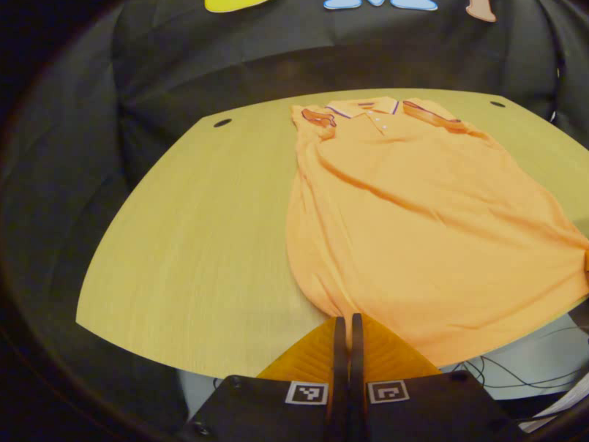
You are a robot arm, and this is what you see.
1. Let me know the depth of pixel (334,158). Use cm. A rough figure will do.
around 36 centimeters
2. the depth at pixel (325,115) in cm? A rough figure will do.
around 47 centimeters
3. How far is pixel (503,106) from me, looking through this camera in cm? A rough figure will do.
around 44 centimeters
4. What distance is pixel (177,143) from the camera at in cm? A rough figure will do.
around 66 centimeters
